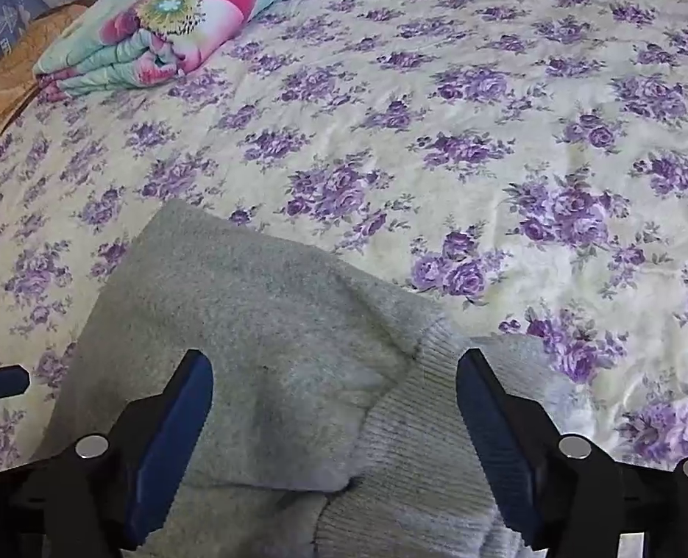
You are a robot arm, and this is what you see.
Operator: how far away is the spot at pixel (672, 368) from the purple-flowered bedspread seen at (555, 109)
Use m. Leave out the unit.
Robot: 0.222
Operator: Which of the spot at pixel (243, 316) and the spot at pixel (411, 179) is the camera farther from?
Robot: spot at pixel (411, 179)
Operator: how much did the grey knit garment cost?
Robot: can't tell from the photo
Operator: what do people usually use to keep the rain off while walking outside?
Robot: an umbrella
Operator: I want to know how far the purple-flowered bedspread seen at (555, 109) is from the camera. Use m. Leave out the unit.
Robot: 0.310
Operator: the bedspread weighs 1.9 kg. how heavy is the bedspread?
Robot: the bedspread weighs 1.9 kg.
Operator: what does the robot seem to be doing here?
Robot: it seems to be handling or folding a grey piece of clothing on a bed.
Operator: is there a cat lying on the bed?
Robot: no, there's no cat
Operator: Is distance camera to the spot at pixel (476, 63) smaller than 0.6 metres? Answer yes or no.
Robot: yes
